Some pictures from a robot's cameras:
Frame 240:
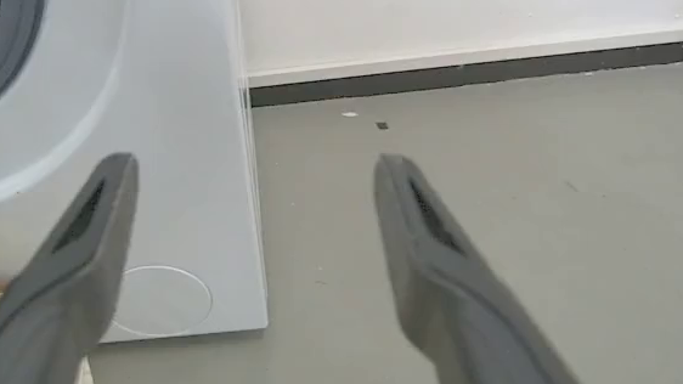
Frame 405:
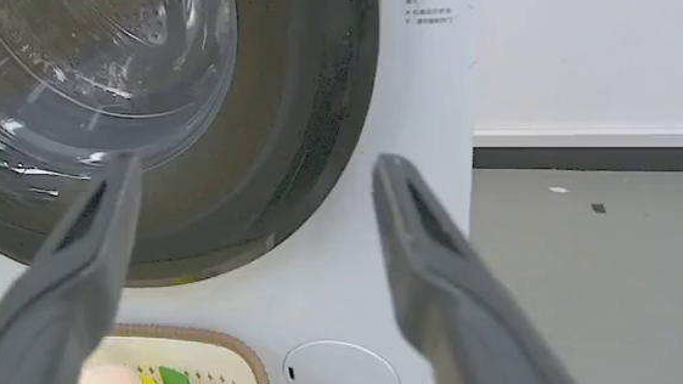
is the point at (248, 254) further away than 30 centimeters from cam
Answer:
Yes.
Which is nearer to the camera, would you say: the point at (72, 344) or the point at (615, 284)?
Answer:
The point at (72, 344).
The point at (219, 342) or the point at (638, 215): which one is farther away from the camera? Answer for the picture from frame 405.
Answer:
The point at (638, 215).
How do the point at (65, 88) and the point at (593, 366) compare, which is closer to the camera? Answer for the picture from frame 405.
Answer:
The point at (65, 88).
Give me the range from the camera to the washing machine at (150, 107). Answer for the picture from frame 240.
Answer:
46.1 centimeters.
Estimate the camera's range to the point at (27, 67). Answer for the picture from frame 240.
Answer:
44.0 centimeters.
